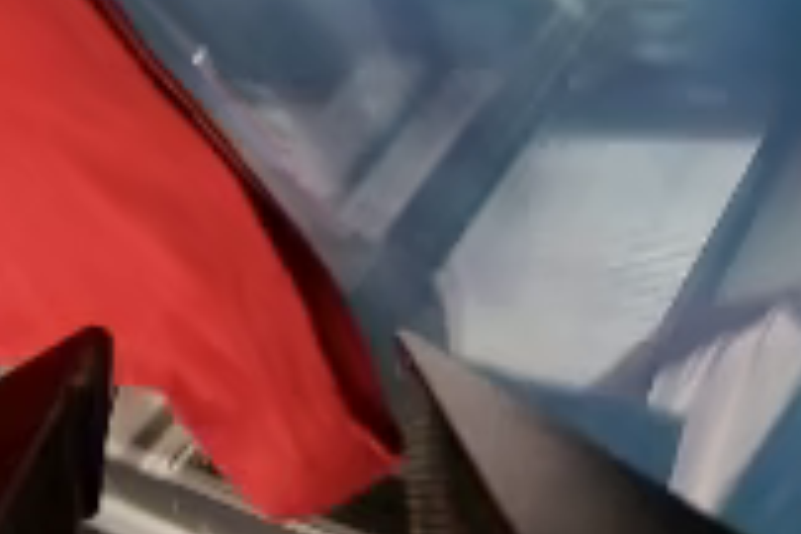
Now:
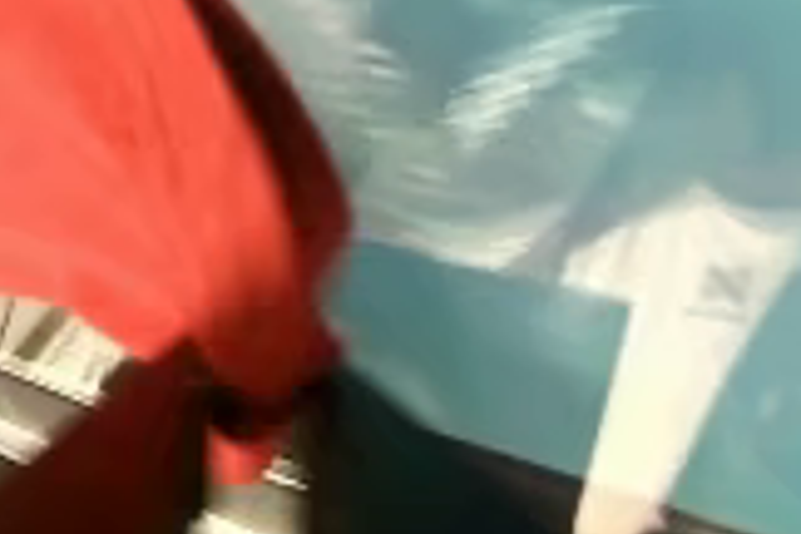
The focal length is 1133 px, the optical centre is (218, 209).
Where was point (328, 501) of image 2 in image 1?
on the gripper
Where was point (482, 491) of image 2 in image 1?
on the gripper
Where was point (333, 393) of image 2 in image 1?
on the gripper
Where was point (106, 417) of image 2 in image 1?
on the gripper
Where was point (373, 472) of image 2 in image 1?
on the gripper
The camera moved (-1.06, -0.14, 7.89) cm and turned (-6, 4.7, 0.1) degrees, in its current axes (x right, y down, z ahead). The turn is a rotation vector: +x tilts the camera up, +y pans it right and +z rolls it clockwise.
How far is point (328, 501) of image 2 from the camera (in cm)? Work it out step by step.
In image 1: it moves with the camera, so can't triangulate
Estimated depth ≈ 13.4 cm
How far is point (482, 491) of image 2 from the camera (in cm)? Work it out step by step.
In image 1: it moves with the camera, so can't triangulate
Estimated depth ≈ 11.3 cm
